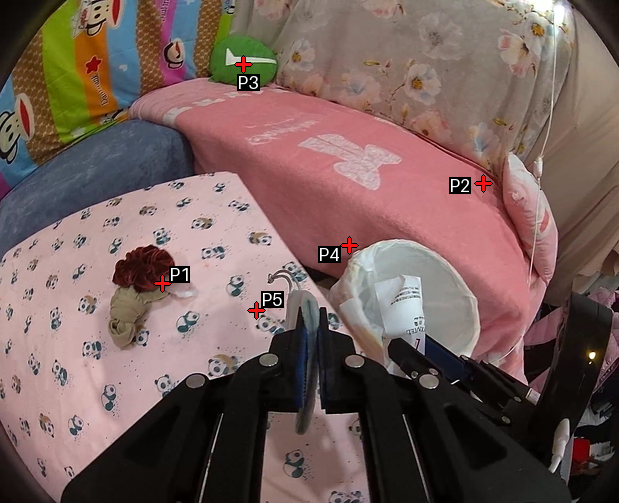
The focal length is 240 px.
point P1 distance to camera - 22.4 cm
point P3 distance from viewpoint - 83.1 cm
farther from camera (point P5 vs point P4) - point P4
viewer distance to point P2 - 69.9 cm
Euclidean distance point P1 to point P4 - 36.0 cm
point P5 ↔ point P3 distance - 114.6 cm
